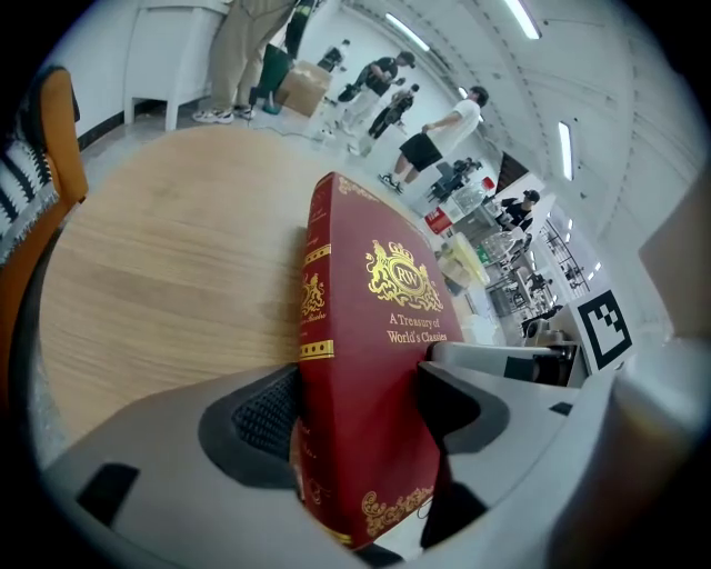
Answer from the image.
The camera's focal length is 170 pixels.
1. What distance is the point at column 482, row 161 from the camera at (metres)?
3.729 m
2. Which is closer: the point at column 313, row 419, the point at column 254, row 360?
the point at column 313, row 419
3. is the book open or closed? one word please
closed
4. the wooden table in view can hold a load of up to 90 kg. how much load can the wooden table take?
the wooden table can hold up to 90 kg.
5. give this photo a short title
gripper holding a red book
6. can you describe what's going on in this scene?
a gripper is holding a dark red book with gold decoration over a round wooden table. behind it is a bright white room with several people standing around, a cardboard box on the floor and plastic bottles off to the side. long ceiling lights run overhead.
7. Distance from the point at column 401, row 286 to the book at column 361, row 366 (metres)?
0.062 m
